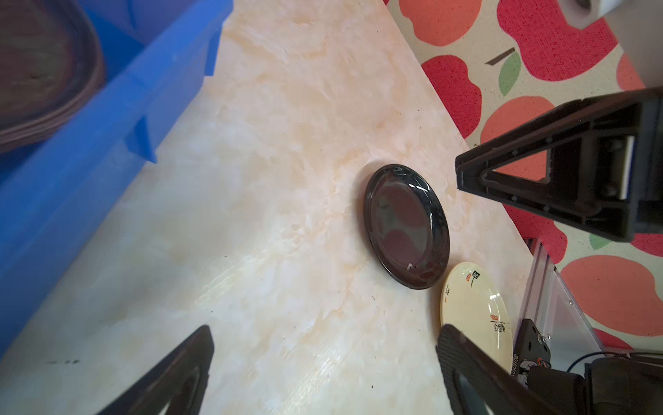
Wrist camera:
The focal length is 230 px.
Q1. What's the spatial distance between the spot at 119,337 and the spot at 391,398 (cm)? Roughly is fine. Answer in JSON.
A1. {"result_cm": 24}

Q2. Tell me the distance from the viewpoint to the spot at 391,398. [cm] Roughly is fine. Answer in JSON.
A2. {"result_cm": 23}

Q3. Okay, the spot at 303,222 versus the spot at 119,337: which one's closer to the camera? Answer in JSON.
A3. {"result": "spot at 119,337"}

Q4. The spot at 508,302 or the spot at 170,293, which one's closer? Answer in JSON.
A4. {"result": "spot at 170,293"}

